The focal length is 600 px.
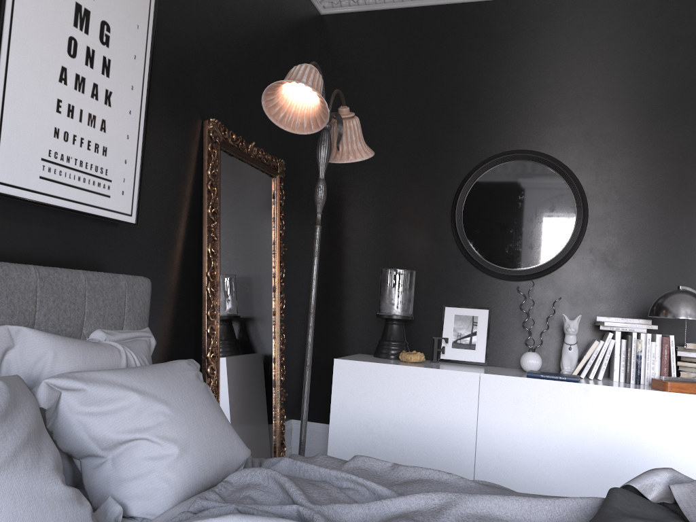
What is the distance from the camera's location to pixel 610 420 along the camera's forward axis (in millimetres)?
3368

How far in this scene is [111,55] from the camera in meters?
2.48

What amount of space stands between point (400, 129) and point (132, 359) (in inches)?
117

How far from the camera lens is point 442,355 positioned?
4.22 meters

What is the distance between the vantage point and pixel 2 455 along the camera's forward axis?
4.13ft

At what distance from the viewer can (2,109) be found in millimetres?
1999

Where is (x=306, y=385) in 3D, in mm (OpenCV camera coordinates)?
(-209, 570, 3069)

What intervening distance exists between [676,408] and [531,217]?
1529 mm

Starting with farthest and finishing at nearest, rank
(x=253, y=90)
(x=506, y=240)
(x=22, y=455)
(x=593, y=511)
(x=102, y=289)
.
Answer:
(x=506, y=240)
(x=253, y=90)
(x=102, y=289)
(x=593, y=511)
(x=22, y=455)

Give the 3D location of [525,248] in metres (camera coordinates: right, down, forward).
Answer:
(1.23, -0.17, 4.18)

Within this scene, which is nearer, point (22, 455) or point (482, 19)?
point (22, 455)

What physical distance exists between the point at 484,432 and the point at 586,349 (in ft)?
2.85

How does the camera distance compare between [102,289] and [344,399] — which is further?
[344,399]

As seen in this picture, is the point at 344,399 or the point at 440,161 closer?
the point at 344,399

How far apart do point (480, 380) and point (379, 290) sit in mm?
1012

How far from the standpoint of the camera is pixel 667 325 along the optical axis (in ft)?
12.8

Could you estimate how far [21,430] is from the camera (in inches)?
54.0

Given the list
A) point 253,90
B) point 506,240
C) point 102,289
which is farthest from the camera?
point 506,240

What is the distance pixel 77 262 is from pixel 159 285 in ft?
1.84

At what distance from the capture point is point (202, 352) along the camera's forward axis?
3.15m

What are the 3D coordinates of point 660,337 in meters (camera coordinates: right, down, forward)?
(1.88, 0.39, 3.62)

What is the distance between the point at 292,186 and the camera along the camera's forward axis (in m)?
4.44

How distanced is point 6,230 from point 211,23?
68.9 inches
